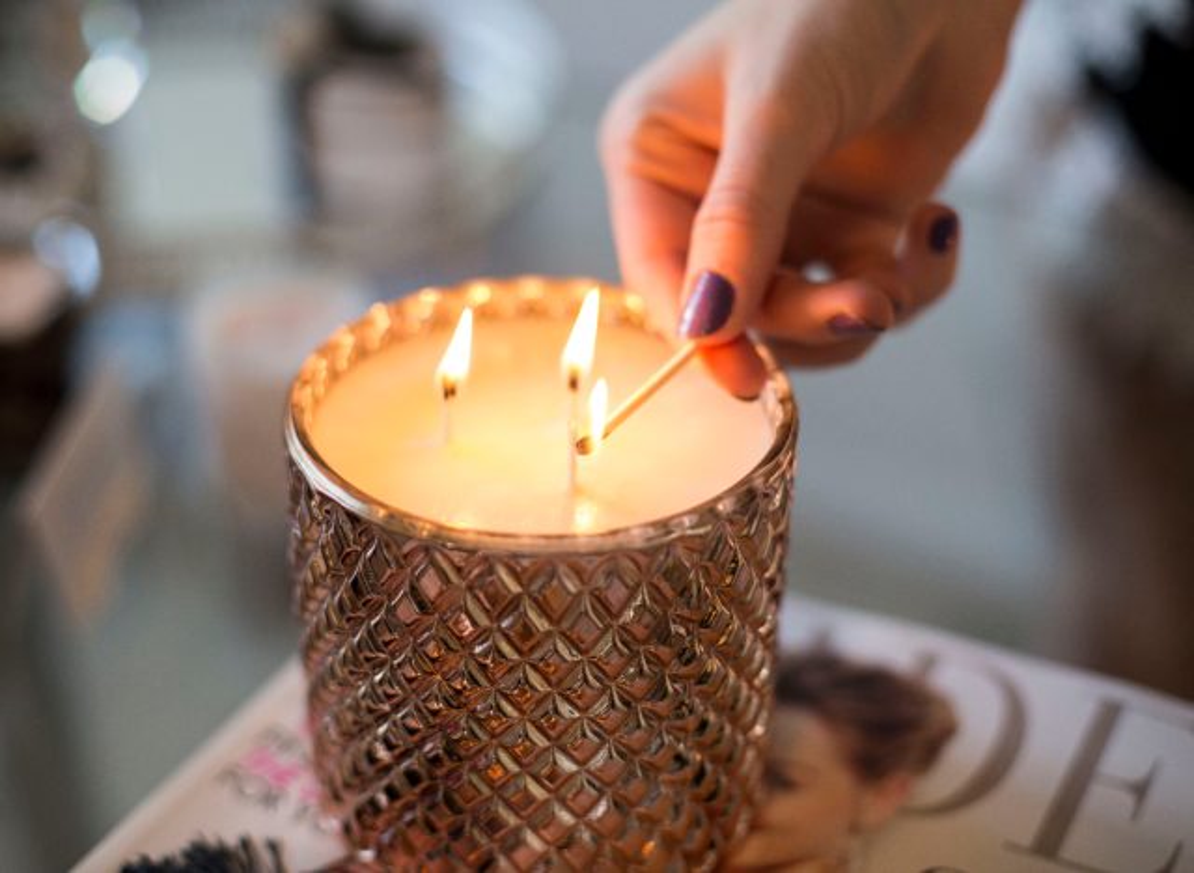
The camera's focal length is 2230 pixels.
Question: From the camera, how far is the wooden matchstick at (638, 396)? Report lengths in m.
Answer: 0.456 m

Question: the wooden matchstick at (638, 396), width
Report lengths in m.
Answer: 0.003 m

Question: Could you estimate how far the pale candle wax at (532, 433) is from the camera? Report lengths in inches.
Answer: 18.7 in

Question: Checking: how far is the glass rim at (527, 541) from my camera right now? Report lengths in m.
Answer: 0.408 m

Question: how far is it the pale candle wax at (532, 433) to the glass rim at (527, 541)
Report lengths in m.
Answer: 0.070 m

